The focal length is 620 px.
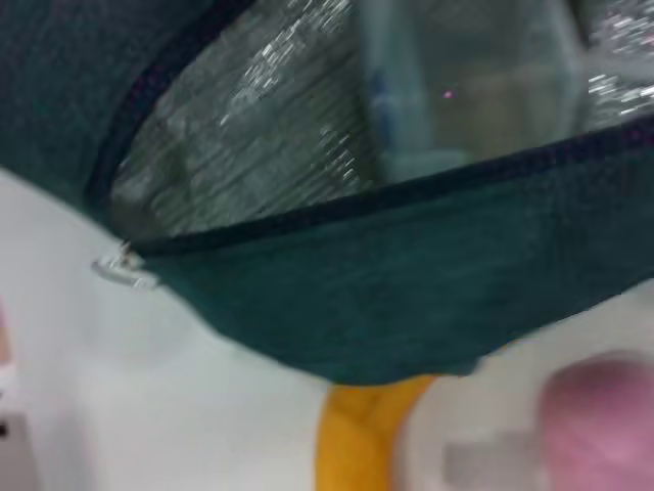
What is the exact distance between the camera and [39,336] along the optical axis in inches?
13.54

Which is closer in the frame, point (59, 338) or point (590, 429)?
point (590, 429)

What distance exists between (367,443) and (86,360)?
16.0cm

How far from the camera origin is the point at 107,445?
1.065 feet

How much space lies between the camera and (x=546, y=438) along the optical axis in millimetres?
274

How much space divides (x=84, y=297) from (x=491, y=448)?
8.95 inches

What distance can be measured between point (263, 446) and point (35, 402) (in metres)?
0.129

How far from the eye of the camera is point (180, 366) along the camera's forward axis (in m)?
0.327

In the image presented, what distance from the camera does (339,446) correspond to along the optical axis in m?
0.285

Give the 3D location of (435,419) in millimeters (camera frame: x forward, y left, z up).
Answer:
(291, -48, -80)

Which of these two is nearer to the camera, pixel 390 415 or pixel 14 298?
pixel 390 415

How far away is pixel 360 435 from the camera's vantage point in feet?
0.932

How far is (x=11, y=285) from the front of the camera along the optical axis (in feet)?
1.160

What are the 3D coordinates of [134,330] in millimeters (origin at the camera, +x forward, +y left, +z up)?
(335, 108, -45)

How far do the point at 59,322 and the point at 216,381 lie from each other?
0.096 metres

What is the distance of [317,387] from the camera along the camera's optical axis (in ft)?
1.028

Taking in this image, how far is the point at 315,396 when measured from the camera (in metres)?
0.312

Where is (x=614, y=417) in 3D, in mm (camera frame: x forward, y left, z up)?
(262, -118, -71)

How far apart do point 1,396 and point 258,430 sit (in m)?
0.716

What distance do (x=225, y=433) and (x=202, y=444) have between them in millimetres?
13

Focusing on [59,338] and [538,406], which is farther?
[59,338]
